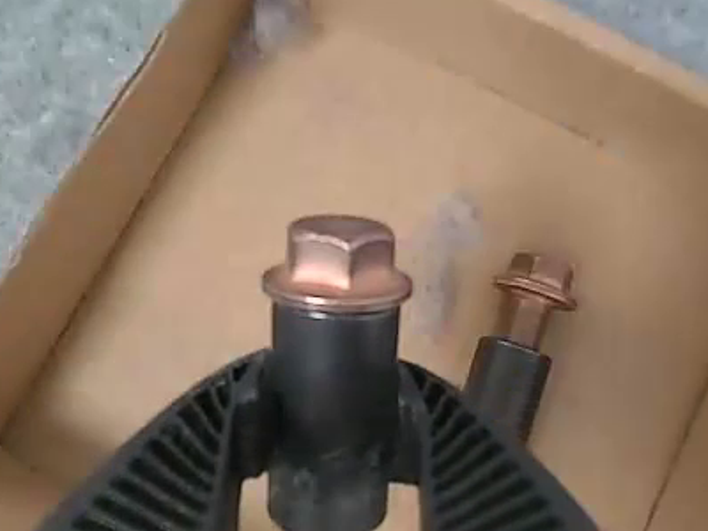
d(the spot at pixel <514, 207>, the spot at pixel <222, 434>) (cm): 12.7
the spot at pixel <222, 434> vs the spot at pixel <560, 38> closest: spot at pixel <222, 434>
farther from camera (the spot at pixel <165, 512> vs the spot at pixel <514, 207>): spot at pixel <514, 207>
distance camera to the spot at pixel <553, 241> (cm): 21.0
